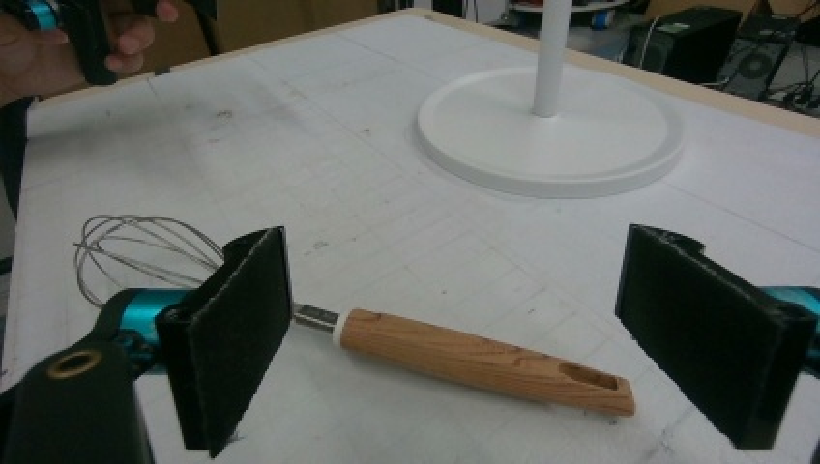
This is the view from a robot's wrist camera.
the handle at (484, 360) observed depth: 16 cm
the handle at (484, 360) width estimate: 2 cm
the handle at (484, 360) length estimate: 12 cm
